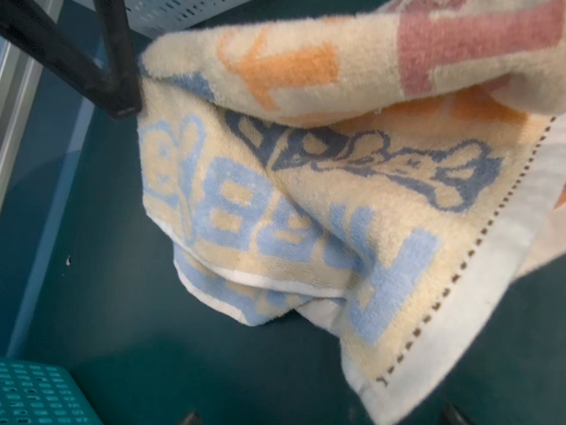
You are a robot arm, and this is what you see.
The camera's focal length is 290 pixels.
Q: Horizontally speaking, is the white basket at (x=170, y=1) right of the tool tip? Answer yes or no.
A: no
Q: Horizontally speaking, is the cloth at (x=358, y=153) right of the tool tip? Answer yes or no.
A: yes
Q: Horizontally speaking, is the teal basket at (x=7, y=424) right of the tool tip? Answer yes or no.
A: no
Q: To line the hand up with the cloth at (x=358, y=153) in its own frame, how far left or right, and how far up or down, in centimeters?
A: 2.3 to the right, 6.3 up
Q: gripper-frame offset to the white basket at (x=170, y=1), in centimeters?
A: 12.2 to the left, 15.5 up, 25.0 forward
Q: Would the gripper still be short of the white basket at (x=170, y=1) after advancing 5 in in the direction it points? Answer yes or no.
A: yes
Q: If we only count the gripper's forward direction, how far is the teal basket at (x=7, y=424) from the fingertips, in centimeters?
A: 6.6
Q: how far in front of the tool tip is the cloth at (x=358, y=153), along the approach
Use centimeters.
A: 9.1
